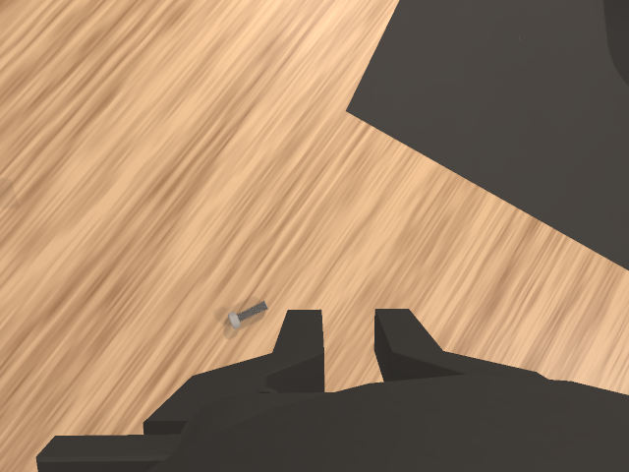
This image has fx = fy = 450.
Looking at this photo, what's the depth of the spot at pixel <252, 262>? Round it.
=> 0.26 m.
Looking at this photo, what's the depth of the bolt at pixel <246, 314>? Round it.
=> 0.25 m.
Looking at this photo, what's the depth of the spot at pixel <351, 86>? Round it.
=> 0.28 m.
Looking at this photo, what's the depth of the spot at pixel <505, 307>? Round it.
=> 0.30 m.
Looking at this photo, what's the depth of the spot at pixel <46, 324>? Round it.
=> 0.24 m.
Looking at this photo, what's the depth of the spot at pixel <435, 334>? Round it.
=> 0.28 m.
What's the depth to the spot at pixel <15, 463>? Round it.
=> 0.23 m.
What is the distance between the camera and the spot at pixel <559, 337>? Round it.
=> 0.30 m.
